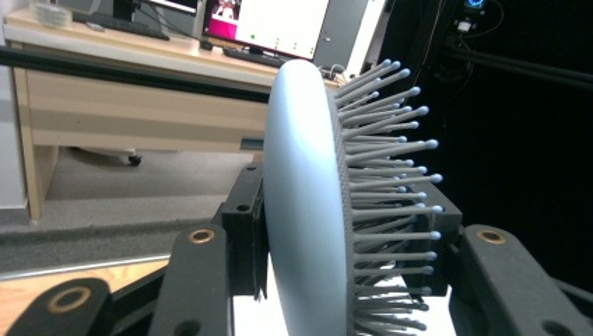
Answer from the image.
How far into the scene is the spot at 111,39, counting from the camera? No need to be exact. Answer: 104 centimetres.
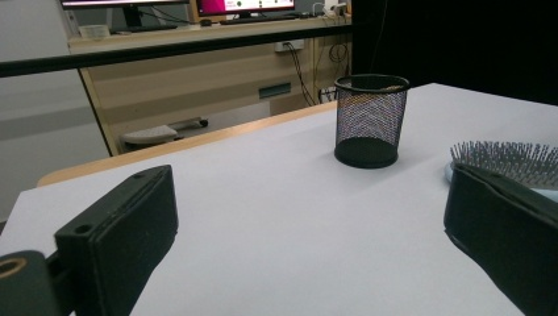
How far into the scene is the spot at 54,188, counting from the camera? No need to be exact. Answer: 36 centimetres.
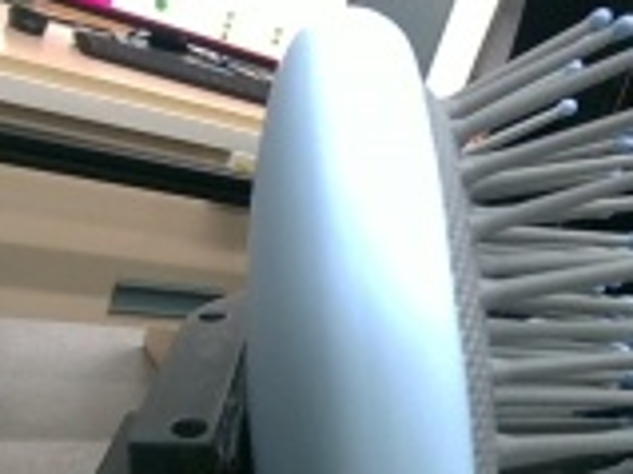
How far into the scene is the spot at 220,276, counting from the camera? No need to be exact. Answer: 158 centimetres.
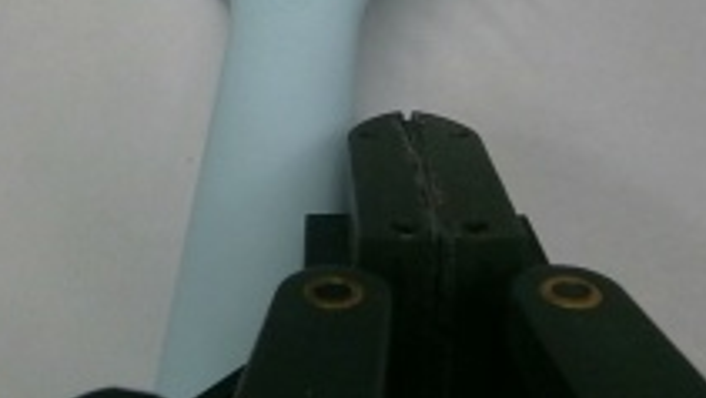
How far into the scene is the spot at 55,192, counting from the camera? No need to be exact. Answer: 12 centimetres.
